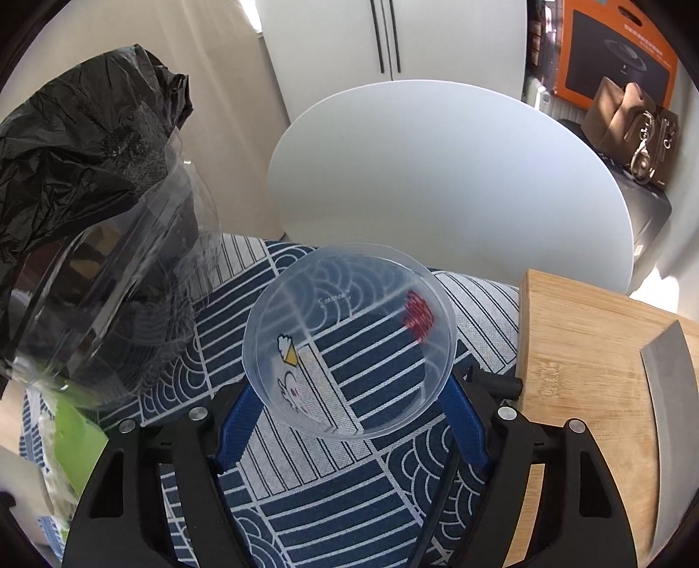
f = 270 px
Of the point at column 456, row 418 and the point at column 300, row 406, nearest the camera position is the point at column 456, row 418.
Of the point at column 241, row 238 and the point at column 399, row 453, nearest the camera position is the point at column 399, row 453.
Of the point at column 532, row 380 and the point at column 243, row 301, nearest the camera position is the point at column 532, row 380.
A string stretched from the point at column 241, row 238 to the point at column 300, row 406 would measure 5.8 in.
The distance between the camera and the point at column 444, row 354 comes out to 4.9 in.
